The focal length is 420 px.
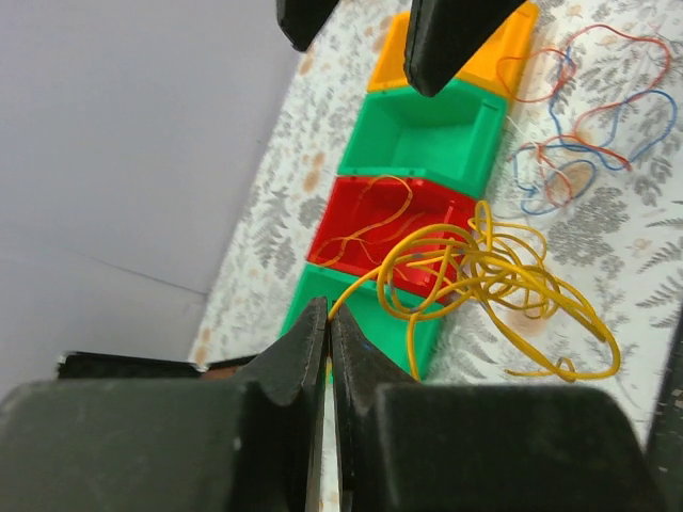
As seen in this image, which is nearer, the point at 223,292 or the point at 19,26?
the point at 19,26

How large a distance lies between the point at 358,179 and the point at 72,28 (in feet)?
1.657

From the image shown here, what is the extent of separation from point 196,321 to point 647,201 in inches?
29.07

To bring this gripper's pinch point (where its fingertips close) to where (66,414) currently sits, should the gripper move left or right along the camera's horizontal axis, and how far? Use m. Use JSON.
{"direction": "left", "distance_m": 0.019}

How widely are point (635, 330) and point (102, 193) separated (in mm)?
741

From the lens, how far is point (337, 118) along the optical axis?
2.360 ft

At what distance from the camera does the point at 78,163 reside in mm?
659

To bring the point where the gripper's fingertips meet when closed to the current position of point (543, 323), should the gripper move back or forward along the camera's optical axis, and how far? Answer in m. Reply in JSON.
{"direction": "forward", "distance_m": 0.249}

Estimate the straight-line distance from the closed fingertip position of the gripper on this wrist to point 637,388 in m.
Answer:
0.322

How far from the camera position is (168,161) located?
0.749 m

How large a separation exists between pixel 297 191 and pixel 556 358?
1.614ft

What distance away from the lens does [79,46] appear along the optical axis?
0.635 m

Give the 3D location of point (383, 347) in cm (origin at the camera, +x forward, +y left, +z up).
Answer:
(51.4, -6.2, -10.7)

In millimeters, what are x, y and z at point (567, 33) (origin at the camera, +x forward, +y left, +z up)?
(473, -268, 259)

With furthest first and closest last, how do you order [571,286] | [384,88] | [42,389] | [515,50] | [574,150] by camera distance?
1. [384,88]
2. [515,50]
3. [574,150]
4. [571,286]
5. [42,389]

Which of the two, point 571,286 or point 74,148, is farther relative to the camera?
point 74,148

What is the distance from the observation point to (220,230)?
83.5 cm

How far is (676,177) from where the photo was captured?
361mm

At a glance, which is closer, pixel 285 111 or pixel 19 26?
pixel 19 26

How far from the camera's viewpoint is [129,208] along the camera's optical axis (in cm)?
71.9

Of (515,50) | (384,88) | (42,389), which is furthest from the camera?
(384,88)

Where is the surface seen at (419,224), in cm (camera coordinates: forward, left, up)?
(52.8, -10.9, 4.5)

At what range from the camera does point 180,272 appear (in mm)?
795

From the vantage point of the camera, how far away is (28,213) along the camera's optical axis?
2.049ft

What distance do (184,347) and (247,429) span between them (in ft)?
2.792

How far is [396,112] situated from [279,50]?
42.9 centimetres

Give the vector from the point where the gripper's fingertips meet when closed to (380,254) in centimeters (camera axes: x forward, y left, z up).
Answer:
(40.9, -6.4, 2.5)
